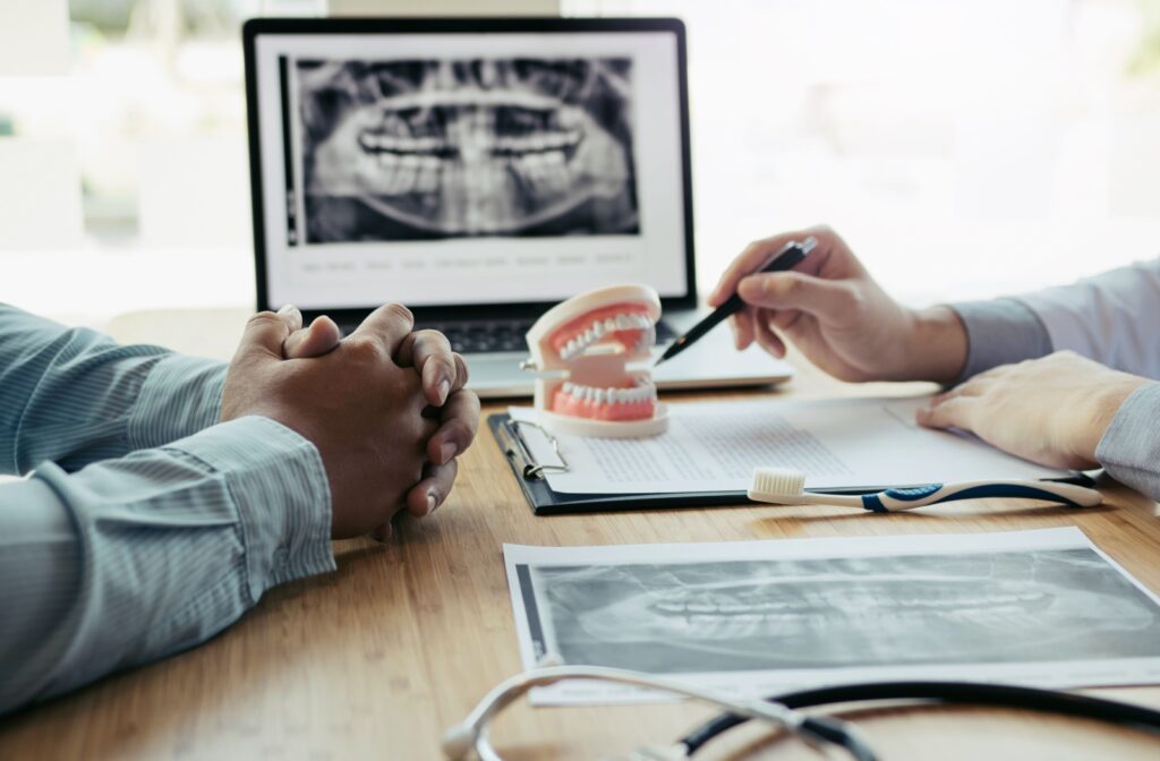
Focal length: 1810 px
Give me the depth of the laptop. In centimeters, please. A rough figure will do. Roughly 128 cm.
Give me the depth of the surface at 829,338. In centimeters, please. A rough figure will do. Roughly 112 cm.
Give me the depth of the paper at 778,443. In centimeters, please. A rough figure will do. Roughly 100 cm.
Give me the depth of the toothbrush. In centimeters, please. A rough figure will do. Roughly 89 cm.
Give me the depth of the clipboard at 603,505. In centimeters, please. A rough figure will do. Roughly 89 cm.
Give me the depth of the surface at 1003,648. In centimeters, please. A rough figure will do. Roughly 76 cm.
